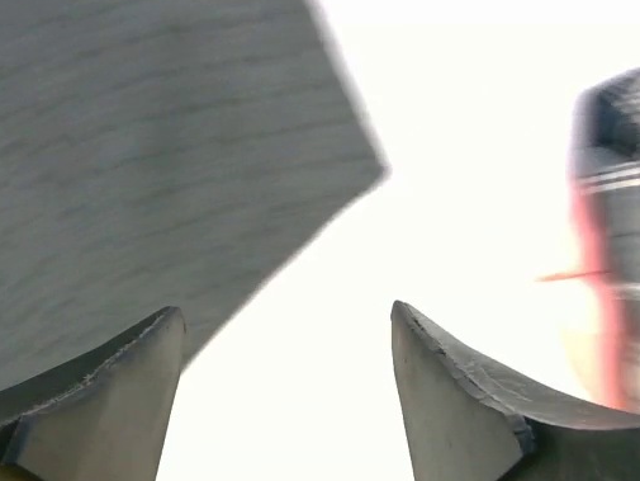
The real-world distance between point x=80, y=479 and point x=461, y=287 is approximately 24.8 centimetres.
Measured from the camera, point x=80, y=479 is 7.9 centimetres away.
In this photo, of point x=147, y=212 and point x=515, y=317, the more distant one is point x=515, y=317.
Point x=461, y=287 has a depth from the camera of 29.4 centimetres.
